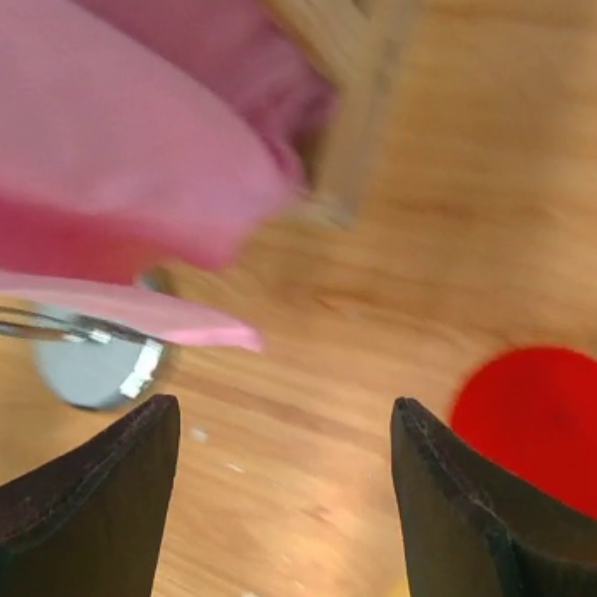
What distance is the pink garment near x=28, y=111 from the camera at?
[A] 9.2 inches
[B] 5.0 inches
A
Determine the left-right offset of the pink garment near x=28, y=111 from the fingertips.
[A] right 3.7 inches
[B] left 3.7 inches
B
